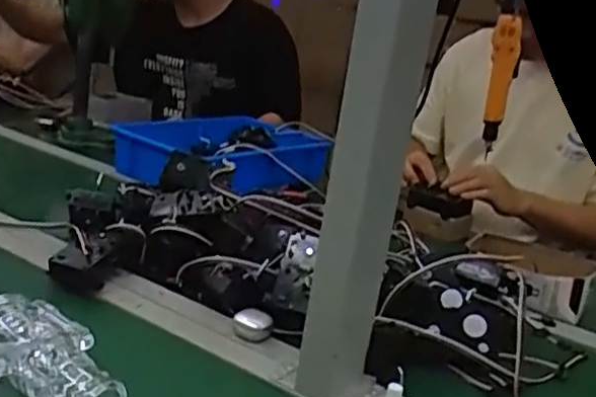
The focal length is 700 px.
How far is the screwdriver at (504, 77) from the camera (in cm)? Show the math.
Opposite edges: (502, 13), (487, 159)
Physical size parallel to the image plane ≈ 22.8 cm
Size in pixels = sqrt((502 - 487)^2 + (159 - 13)^2) = 147 px
Distance from the camera = focal length * physical size / size in pixels = 700 * 22.8 / 147 = 108.6 cm
